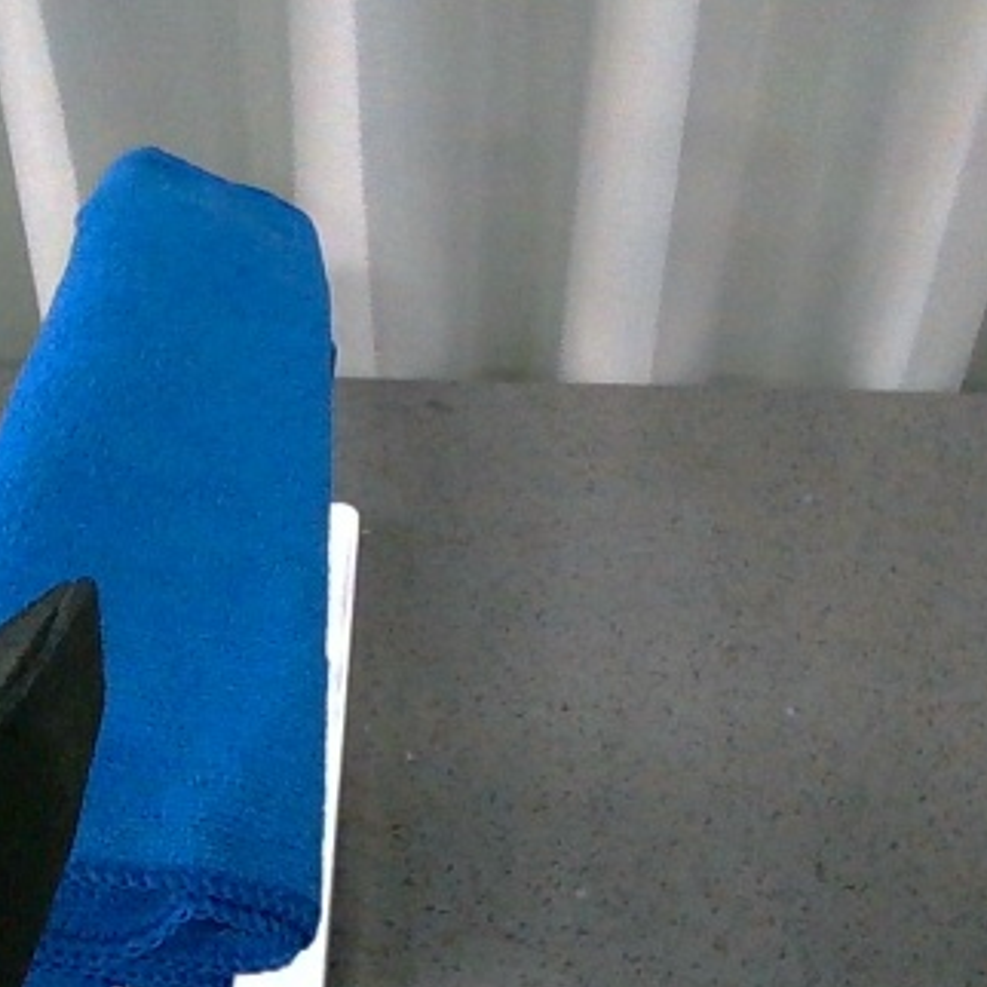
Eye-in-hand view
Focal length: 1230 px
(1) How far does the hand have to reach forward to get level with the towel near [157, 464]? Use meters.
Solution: about 0.20 m
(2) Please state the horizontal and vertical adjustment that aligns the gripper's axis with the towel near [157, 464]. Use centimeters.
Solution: 10 cm to the left, 12 cm down
